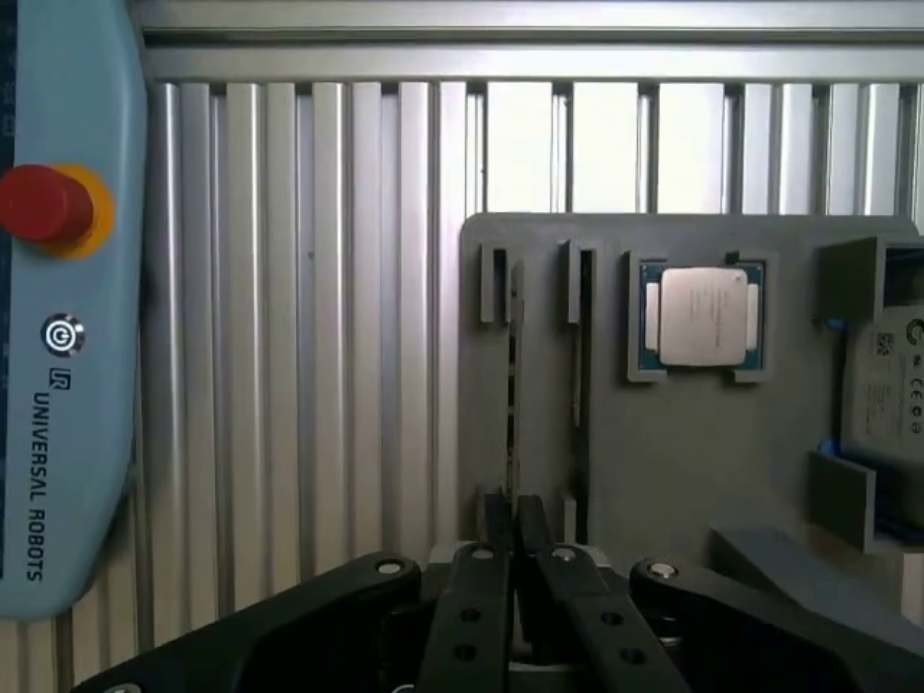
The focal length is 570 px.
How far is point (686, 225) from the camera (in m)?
0.26
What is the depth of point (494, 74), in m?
0.26
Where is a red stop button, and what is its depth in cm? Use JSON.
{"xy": [46, 208], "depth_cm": 20.6}
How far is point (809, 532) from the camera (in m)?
0.26
